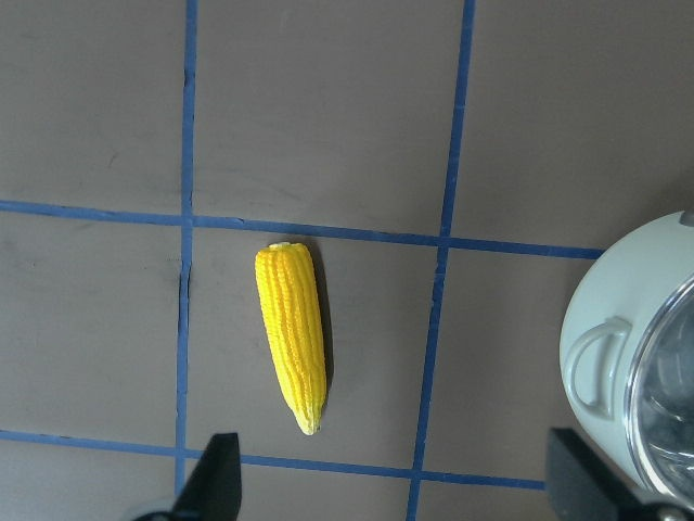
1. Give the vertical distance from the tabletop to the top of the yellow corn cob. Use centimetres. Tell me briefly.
Its top is 4.7 cm up.
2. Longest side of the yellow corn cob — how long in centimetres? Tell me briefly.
18.1 cm.
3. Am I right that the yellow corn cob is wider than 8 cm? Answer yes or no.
No
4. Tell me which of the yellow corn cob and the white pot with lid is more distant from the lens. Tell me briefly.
Farther: the yellow corn cob
